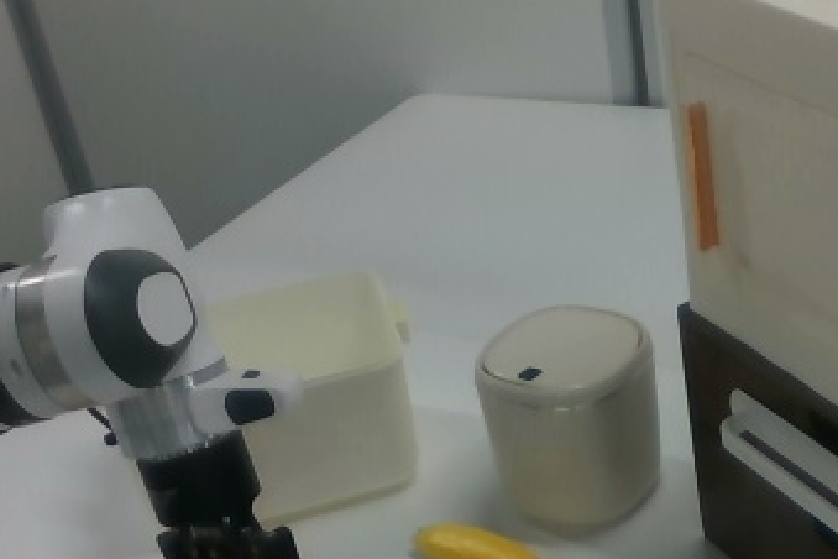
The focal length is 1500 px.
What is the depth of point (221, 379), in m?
1.029
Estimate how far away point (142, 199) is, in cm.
100.1
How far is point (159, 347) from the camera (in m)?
0.937
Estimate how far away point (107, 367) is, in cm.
91.4
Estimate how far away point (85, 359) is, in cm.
90.9
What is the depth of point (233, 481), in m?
1.048
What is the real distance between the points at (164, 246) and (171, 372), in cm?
8.5
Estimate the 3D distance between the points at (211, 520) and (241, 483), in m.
0.033
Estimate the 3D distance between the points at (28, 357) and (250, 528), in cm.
21.1
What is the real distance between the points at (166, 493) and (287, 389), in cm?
11.0
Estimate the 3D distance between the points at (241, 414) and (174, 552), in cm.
15.2
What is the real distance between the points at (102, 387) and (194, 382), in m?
0.100
